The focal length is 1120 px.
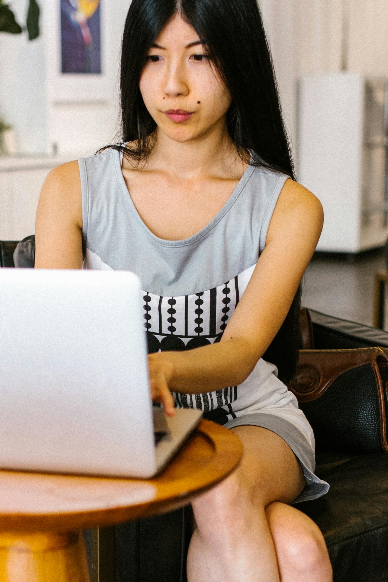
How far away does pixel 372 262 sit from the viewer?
773cm

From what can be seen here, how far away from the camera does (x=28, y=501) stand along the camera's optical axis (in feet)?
3.24

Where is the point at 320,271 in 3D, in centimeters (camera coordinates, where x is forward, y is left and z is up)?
(731, -81, 12)

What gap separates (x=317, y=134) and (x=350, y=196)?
1.63 feet

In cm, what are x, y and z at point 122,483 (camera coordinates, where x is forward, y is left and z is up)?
(104, 7, -18)

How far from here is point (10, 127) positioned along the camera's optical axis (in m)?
5.85

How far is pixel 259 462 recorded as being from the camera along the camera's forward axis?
1.52m

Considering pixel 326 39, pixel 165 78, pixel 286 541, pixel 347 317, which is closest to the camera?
pixel 286 541

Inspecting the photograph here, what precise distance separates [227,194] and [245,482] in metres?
0.54

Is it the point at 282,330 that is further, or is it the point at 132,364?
the point at 282,330

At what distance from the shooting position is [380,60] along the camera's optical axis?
9.24 metres

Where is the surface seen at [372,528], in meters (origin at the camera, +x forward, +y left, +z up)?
(1.61, -0.26, -0.34)

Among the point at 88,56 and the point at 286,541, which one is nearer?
the point at 286,541

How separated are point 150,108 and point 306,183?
20.7ft

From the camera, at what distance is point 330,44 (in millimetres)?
8365

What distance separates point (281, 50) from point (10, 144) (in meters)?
2.53

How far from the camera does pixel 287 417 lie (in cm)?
172

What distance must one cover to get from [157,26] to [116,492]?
3.01 feet

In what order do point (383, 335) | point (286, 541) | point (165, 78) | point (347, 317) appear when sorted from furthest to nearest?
point (347, 317) > point (383, 335) > point (165, 78) > point (286, 541)

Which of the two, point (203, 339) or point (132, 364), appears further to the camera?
point (203, 339)

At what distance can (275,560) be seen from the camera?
1.44 meters

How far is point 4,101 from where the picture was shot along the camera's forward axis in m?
5.89

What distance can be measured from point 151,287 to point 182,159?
22 cm
